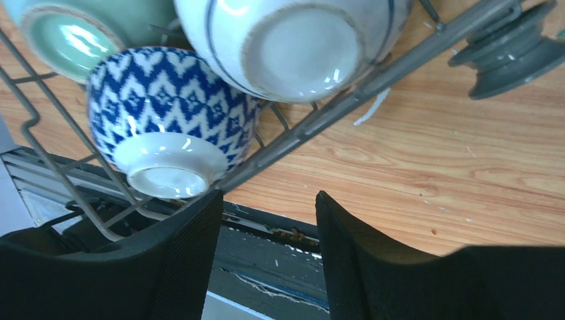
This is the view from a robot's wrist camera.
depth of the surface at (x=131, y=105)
152 mm
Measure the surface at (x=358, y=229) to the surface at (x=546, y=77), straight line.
140 mm
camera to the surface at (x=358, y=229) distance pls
93 mm
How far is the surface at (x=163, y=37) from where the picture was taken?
164 mm
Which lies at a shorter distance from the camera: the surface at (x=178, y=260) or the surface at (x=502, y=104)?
The surface at (x=178, y=260)
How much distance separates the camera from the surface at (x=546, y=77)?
146 mm
